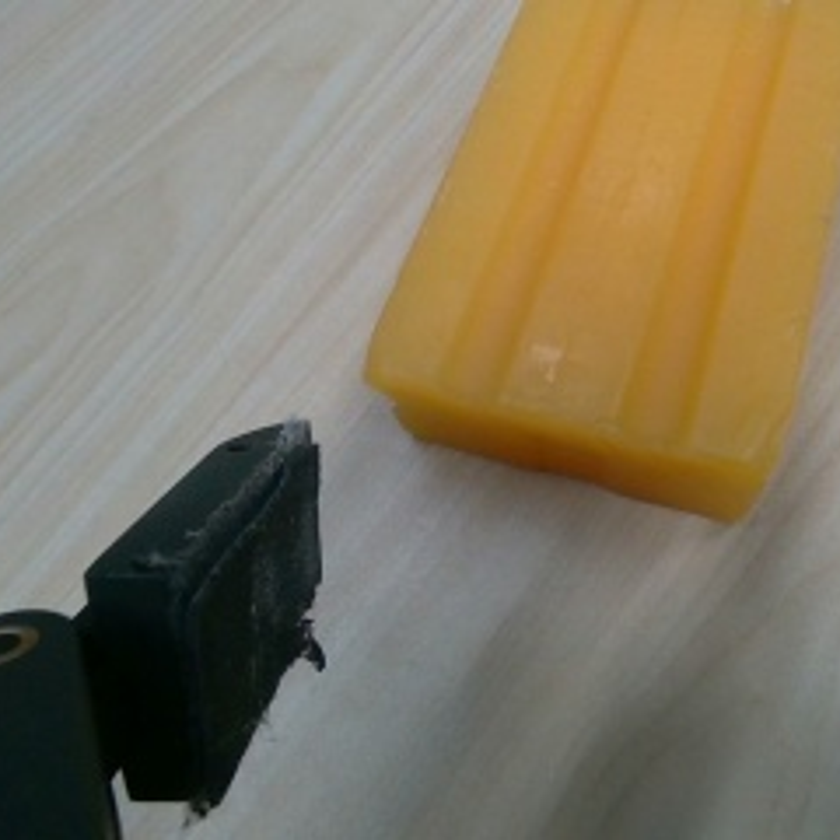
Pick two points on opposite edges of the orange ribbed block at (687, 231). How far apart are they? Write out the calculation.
True size ~ 6.8 cm
Opposite edges: (453, 166), (820, 268)
Size in the image = sqrt((820 - 453)**2 + (268 - 166)**2) = 381 px
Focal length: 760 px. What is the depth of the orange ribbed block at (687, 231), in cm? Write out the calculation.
Depth = focal length * true size / size in the image = 760 * 6.8 / 381 = 13.6 cm
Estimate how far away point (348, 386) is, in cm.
16.4
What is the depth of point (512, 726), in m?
0.13
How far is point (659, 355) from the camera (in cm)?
12.3
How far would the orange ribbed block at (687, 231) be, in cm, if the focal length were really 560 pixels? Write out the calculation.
Depth = focal length * true size / size in the image = 560 * 6.8 / 381 = 10.0 cm
